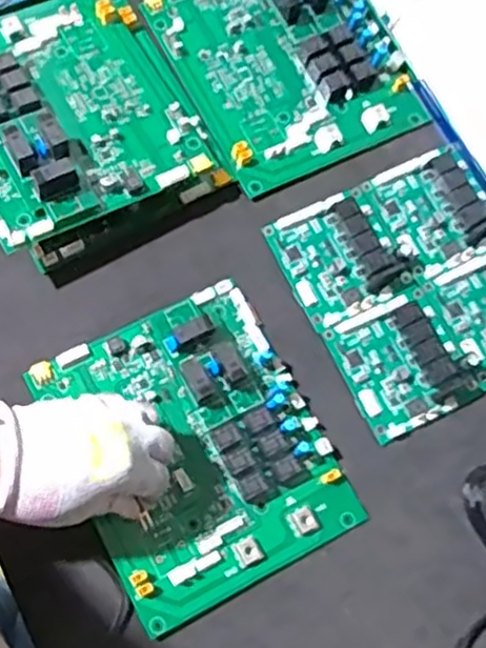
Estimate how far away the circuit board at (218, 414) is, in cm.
50.5
